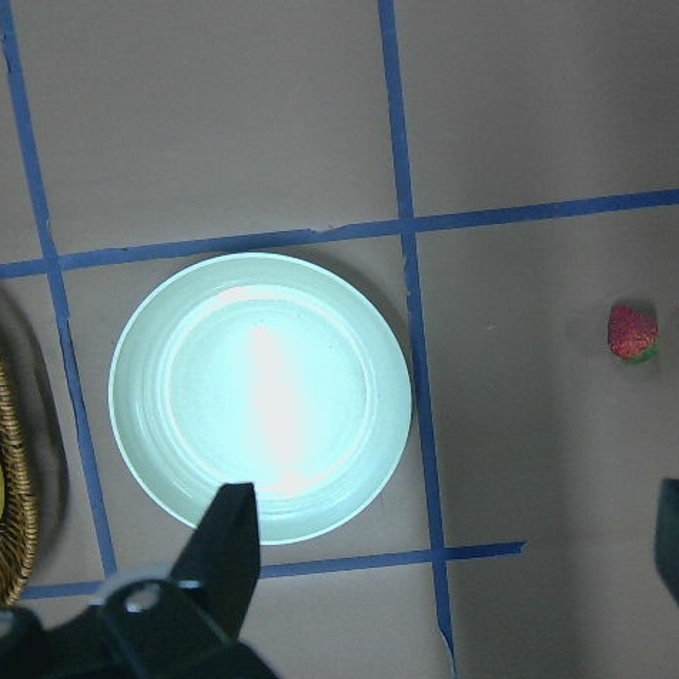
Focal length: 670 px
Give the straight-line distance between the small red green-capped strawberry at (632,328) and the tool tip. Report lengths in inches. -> 12.1 in
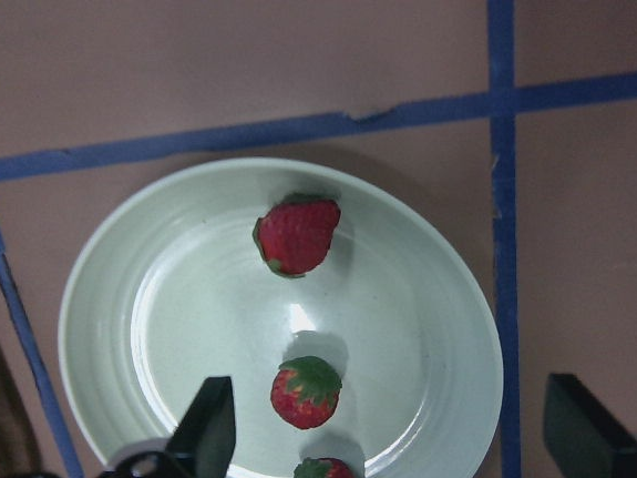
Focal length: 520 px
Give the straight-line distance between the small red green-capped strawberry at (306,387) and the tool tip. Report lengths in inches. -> 2.9 in
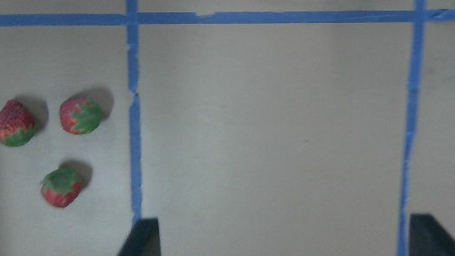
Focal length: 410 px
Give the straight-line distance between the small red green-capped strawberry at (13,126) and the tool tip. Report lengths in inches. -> 10.6 in
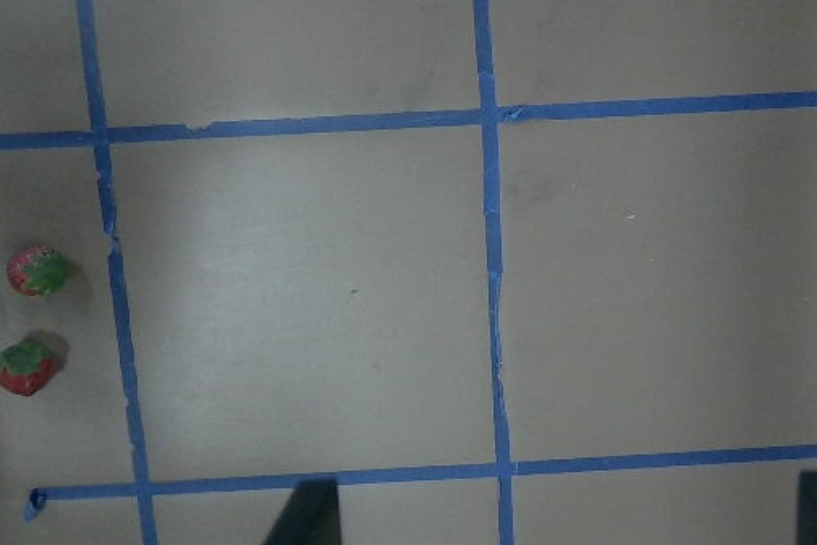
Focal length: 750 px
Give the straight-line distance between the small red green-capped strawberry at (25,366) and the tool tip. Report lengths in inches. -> 17.6 in
